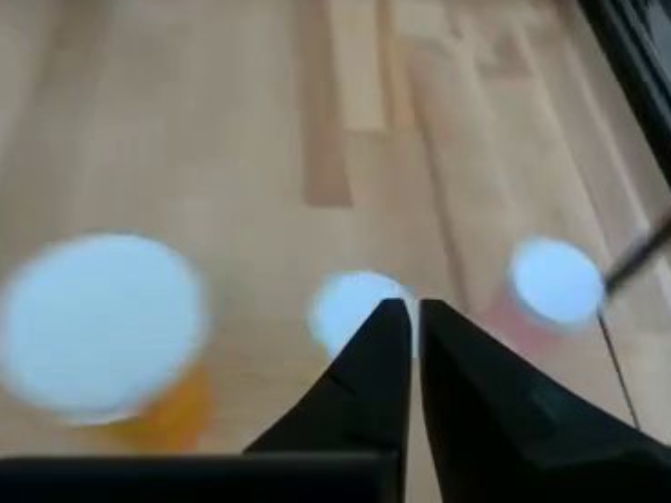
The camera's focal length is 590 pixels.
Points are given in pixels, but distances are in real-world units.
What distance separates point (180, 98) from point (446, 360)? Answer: 11.1 in
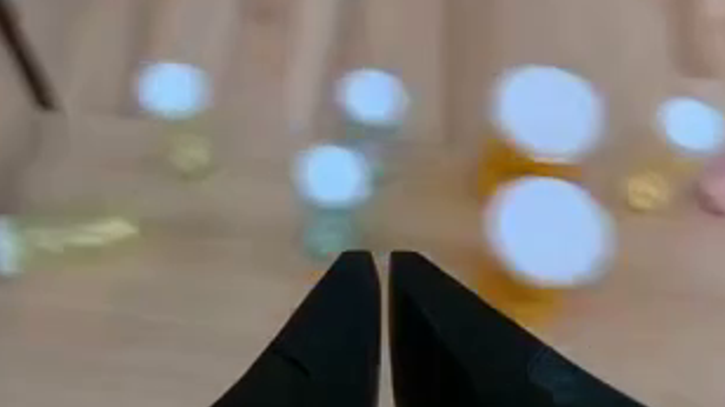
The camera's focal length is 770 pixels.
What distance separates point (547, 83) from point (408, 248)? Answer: 3.8 in
